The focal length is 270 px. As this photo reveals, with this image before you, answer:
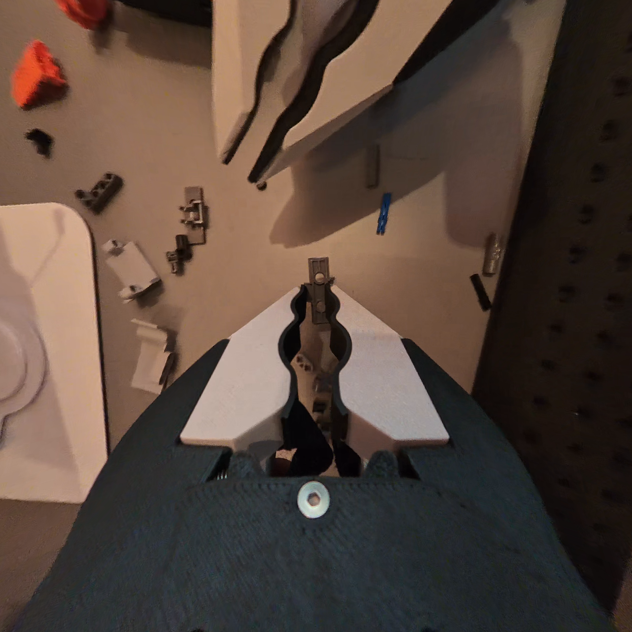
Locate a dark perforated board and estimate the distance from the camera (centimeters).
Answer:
(564,239), 14.5 centimeters

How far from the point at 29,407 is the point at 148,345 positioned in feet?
0.369

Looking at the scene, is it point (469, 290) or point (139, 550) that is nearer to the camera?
point (139, 550)

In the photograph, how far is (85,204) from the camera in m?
0.186

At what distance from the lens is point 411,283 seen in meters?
0.173

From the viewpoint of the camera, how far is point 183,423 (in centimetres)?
6.7

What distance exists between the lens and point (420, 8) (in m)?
0.082

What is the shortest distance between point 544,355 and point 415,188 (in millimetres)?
124

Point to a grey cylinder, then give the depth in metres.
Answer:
[494,253], 0.161 metres

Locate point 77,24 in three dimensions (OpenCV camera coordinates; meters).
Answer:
(-0.164, -0.201, 0.183)

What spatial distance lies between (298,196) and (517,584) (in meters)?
0.187

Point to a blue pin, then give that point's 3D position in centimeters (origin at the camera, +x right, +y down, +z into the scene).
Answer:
(384, 213), at (4.4, -6.4, 16.7)

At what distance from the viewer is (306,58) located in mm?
170

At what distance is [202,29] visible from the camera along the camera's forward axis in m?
0.175

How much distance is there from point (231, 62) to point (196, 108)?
125mm

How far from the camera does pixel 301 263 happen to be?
18.0cm

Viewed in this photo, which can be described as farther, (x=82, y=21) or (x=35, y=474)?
(x=35, y=474)

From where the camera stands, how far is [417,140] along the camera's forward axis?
16.7 cm

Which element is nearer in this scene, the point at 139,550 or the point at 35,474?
the point at 139,550

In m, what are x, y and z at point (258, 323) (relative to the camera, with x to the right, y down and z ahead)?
(-0.023, 0.003, 0.103)
